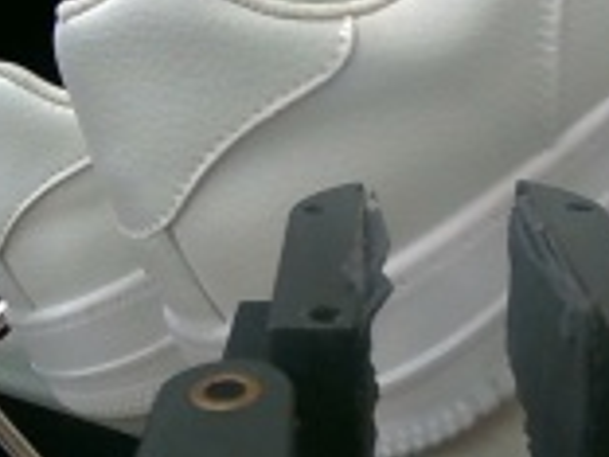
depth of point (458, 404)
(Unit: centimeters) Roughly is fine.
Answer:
16 cm
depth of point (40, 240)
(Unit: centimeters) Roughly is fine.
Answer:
21 cm
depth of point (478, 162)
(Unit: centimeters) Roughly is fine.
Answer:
16 cm
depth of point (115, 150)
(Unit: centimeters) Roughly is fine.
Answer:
17 cm
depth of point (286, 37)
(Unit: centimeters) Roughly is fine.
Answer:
16 cm
